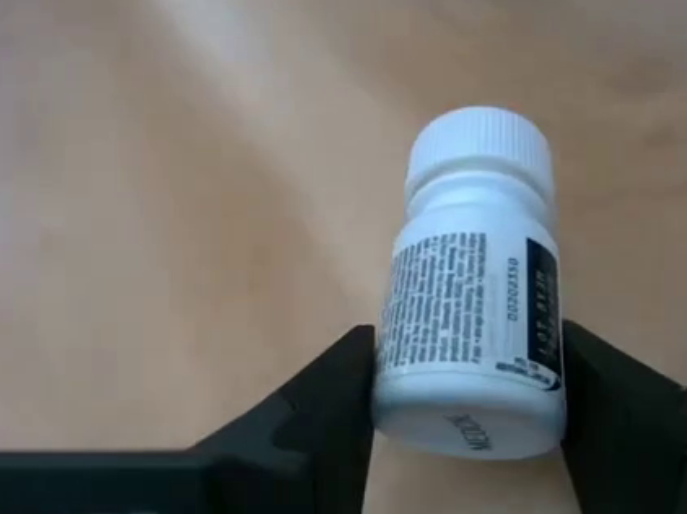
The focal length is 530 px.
how long the white bottle at pixel (472,283) in real life
(A) 3 centimeters
(B) 7 centimeters
(B) 7 centimeters
Width across the white bottle at pixel (472,283), please.
(A) 3 centimeters
(B) 6 centimeters
(A) 3 centimeters
